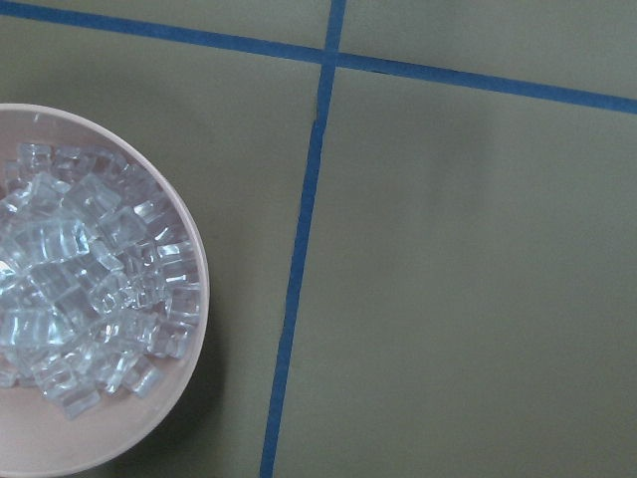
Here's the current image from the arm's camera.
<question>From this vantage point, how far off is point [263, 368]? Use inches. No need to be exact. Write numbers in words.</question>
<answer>Fourteen inches.</answer>
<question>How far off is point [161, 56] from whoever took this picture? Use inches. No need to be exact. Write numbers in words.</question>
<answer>Thirteen inches.</answer>
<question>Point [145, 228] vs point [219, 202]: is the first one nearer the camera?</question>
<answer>Yes.</answer>
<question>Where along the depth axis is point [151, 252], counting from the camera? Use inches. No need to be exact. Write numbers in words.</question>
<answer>Eleven inches.</answer>
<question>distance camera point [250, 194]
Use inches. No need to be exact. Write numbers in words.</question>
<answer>Thirteen inches.</answer>
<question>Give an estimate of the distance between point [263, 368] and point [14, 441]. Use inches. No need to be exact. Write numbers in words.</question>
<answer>Six inches.</answer>
